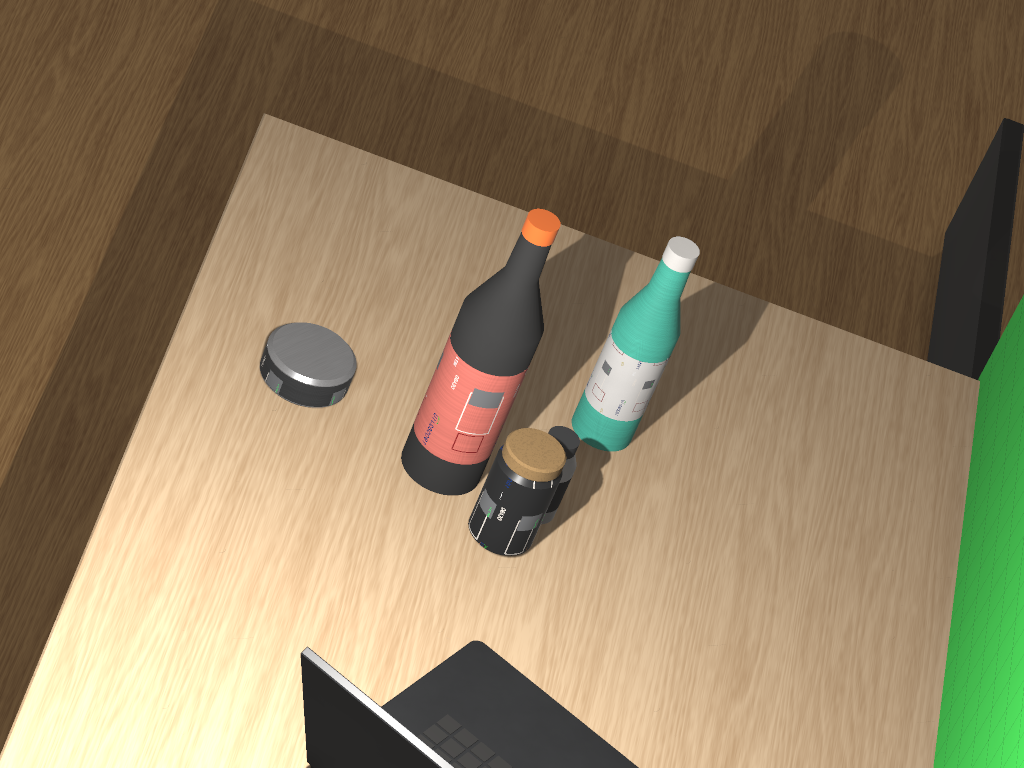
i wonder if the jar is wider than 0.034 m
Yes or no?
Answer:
yes
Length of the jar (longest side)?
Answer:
Approximately 0.12 m.
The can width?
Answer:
I'd say 0.08 m.
